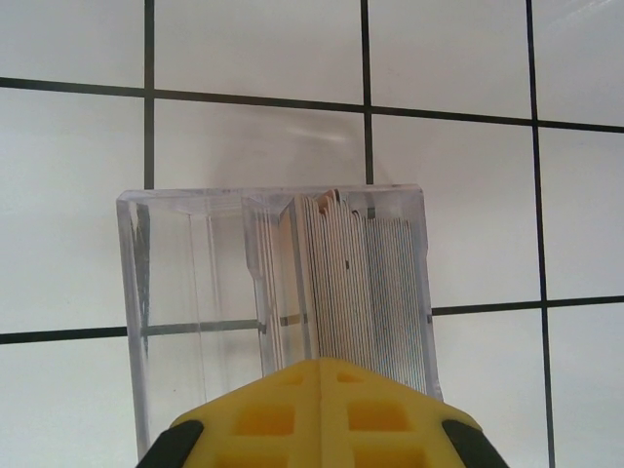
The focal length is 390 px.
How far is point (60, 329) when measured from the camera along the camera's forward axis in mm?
151

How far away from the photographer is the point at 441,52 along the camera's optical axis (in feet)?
0.655

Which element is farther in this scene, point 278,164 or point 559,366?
point 559,366

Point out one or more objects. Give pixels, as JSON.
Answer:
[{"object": "clear box", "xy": [185, 283]}]

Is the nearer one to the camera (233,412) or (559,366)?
(233,412)

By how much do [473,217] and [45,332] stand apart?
0.659 ft

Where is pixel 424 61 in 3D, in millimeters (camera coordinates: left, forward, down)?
(-58, 197, -91)

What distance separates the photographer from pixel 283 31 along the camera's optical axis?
0.179 meters

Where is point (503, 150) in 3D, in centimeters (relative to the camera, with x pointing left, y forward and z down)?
(-10.3, 20.6, -4.7)

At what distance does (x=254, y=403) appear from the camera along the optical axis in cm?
7.0

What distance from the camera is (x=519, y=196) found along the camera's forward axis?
207mm

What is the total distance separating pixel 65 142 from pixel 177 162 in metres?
0.044

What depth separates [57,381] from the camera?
0.150m

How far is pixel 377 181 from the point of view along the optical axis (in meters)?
0.187

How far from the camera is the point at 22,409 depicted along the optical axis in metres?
0.146

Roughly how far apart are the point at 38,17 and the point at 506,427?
0.940 feet

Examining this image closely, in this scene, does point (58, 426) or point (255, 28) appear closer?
point (58, 426)

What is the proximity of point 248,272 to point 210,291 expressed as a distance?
1.8 centimetres
